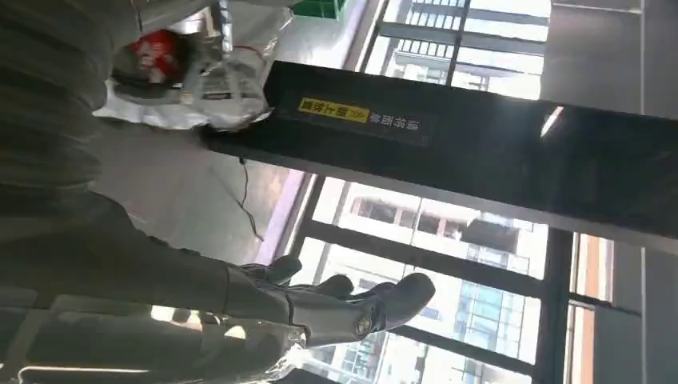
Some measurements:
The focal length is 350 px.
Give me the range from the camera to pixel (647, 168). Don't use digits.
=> three hundred fifty-nine millimetres
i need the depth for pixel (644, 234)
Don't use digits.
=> three hundred forty-two millimetres
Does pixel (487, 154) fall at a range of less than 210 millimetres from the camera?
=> nope
